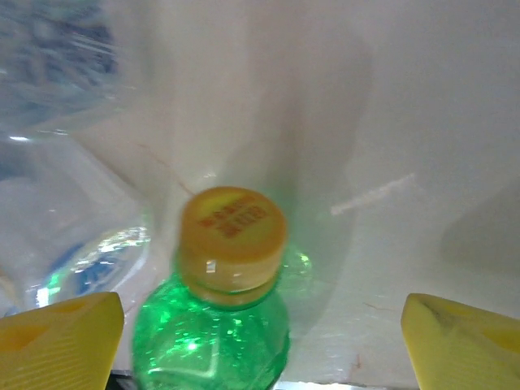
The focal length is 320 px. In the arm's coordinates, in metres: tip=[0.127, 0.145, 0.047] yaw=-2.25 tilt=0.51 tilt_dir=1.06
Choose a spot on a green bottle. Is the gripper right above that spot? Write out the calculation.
Green bottle: pixel (210, 345)
Where the gripper would land: (305, 245)
Offset right in the picture: about -0.011 m
Offset up in the picture: about -0.010 m
Picture right, in the arm's axes = (cos(yaw), sin(yaw)) = (cos(-2.25), sin(-2.25)) = (-0.628, -0.778)
Picture up, in the arm's axes = (-sin(yaw), cos(yaw)) = (0.778, -0.628)
Move = offset right * picture right + offset up * picture up = -0.011 * (-0.628, -0.778) + (-0.010) * (0.778, -0.628) = (-0.001, 0.015) m
Goal = tip + move = (0.127, 0.145) + (-0.001, 0.015) = (0.126, 0.160) m
Distance to move = sqrt((-0.001)^2 + 0.015^2) = 0.015 m
Lined up (within 0.02 m)? 0.015 < 0.02, so yes
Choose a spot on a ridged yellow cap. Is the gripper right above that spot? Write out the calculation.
Ridged yellow cap: pixel (232, 234)
Where the gripper would land: (305, 245)
Offset right in the picture: about -0.007 m
Offset up in the picture: about 0.026 m
Picture right, in the arm's axes = (cos(yaw), sin(yaw)) = (cos(-2.25), sin(-2.25)) = (-0.628, -0.778)
Picture up, in the arm's axes = (-sin(yaw), cos(yaw)) = (0.778, -0.628)
Move = offset right * picture right + offset up * picture up = -0.007 * (-0.628, -0.778) + 0.026 * (0.778, -0.628) = (0.025, -0.011) m
Goal = tip + move = (0.127, 0.145) + (0.025, -0.011) = (0.152, 0.134) m
Distance to move = sqrt(0.025^2 + (-0.011)^2) = 0.027 m
Lined up (within 0.02 m)? 0.027 >= 0.02, so no
